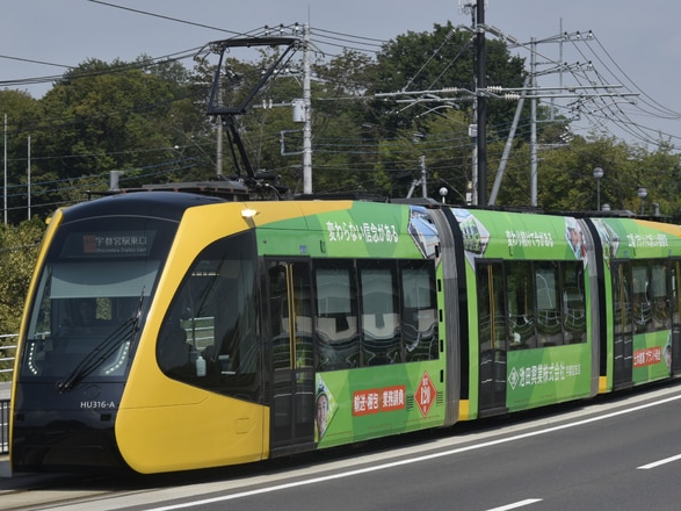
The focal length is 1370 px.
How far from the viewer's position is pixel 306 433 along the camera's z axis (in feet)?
52.4

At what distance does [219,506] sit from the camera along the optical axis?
12775 millimetres

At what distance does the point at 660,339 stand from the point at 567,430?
7.25 m

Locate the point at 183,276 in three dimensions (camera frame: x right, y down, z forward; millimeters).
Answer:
(-1668, 229, 14561)

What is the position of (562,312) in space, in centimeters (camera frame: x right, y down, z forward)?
(368, 95, 2264)

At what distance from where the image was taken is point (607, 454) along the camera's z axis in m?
17.1

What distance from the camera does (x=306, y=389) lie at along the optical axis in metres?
15.9

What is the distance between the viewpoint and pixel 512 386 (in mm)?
20917

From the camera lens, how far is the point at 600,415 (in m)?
22.9

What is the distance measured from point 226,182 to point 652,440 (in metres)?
7.03

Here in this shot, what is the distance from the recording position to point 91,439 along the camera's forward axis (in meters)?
13.9

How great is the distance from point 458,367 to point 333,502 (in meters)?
6.58

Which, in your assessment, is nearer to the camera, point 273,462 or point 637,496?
point 637,496

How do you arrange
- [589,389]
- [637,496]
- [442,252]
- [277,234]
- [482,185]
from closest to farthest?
1. [637,496]
2. [277,234]
3. [442,252]
4. [589,389]
5. [482,185]

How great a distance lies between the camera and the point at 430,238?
62.3 feet

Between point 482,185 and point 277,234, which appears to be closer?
point 277,234

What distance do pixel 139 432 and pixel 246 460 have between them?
152 cm

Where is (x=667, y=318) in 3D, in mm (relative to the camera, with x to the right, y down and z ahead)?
(6611, 1278, 27541)

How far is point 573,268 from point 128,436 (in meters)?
11.3

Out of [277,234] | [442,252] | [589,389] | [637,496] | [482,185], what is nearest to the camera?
[637,496]

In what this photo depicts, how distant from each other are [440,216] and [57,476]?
679 cm

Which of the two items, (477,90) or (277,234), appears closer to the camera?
(277,234)

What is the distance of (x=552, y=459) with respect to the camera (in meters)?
16.7
